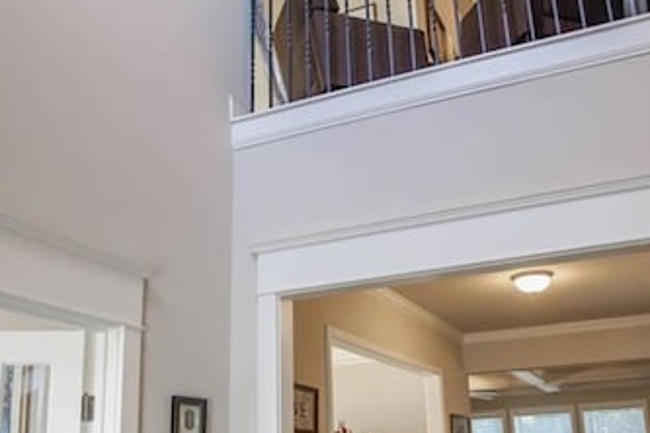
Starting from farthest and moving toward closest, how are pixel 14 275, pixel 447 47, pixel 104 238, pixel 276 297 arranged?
1. pixel 447 47
2. pixel 276 297
3. pixel 104 238
4. pixel 14 275

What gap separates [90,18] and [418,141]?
1.37 meters

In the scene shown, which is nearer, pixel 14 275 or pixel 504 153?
pixel 14 275

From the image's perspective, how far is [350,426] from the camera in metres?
7.11

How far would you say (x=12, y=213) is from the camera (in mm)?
2297

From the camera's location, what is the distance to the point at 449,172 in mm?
2966

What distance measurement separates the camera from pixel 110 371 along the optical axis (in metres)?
2.58

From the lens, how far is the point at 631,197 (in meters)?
2.61

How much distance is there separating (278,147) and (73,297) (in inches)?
51.1

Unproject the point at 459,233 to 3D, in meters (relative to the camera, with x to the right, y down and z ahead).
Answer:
(0.52, 0.07, 2.86)

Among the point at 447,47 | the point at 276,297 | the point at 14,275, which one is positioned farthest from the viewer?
the point at 447,47

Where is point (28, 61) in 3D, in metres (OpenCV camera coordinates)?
(-0.99, -0.52, 2.49)

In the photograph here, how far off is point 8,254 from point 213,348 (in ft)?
3.52

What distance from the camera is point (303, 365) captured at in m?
4.08

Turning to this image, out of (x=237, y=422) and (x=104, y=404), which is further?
(x=237, y=422)

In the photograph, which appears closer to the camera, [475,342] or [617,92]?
[617,92]

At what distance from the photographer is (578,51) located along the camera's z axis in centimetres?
287

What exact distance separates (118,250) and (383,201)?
108cm

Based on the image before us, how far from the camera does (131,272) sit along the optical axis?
2721mm

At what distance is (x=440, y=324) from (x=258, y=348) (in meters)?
3.33

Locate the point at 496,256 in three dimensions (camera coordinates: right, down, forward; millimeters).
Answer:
(648, 154, 2762)

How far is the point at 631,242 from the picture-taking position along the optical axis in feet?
8.44

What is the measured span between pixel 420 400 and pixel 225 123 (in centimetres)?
428
